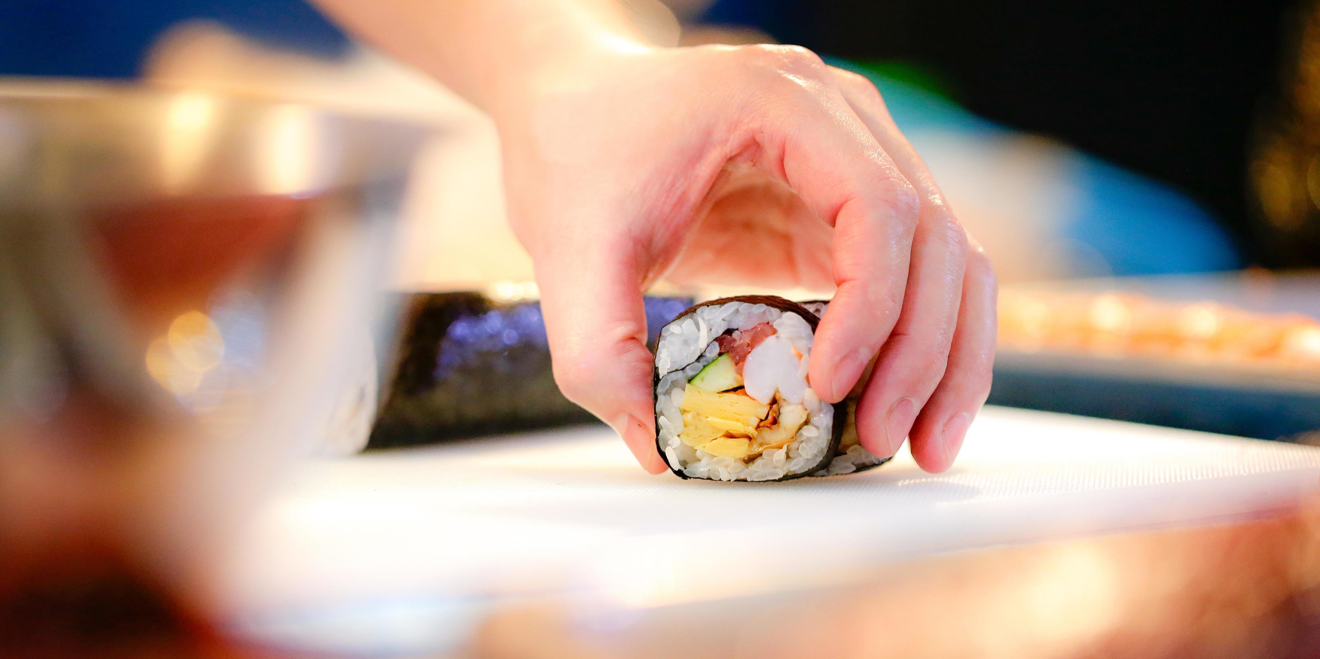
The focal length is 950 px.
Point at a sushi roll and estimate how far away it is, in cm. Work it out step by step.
Position in the image: (742, 393)
Edge pixels: (703, 306), (782, 480)
Apparent span = sqrt((782 - 703)**2 + (480 - 306)**2) = 191 px
Real span ~ 5.0 cm
Distance = focal length * real span / apparent span = 950 * 5.0 / 191 = 24.9 cm
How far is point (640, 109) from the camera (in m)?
0.254
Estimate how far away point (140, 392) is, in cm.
8.8
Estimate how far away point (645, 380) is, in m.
0.245
